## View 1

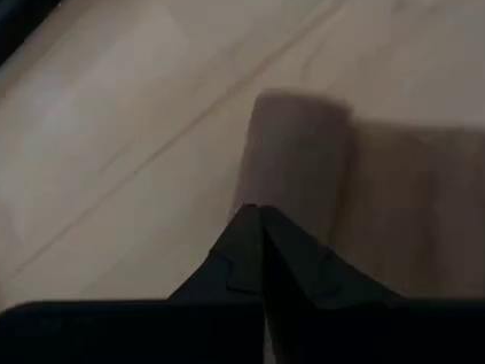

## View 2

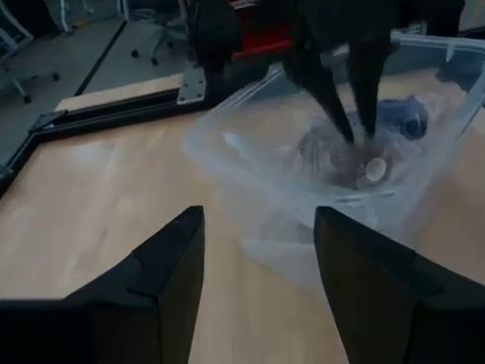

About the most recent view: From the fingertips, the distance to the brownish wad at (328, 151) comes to 24.3 cm.
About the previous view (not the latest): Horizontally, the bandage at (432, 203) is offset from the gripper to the right.
